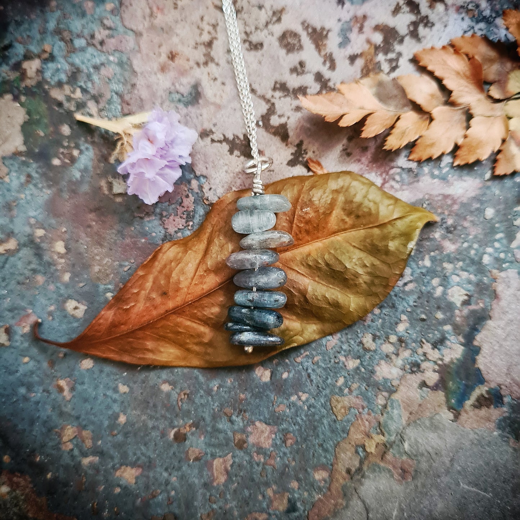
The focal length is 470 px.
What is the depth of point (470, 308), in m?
0.092
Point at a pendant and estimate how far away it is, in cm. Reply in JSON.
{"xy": [258, 266], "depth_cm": 8.6}
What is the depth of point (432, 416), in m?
0.091
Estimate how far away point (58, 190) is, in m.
0.094
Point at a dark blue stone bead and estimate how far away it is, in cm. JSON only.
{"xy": [256, 339], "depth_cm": 8.6}
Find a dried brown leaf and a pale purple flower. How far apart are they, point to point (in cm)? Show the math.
Dried brown leaf: at (313, 265), depth ≈ 8.9 cm
Pale purple flower: at (158, 156), depth ≈ 9.0 cm
Offset across the image ≈ 3.6 cm
Depth offset = 9.0 − 8.9 = 0.1 cm
Distance = √(offset across the image² + depth offset²) = √(3.6² + 0.1²) = 3.6 cm
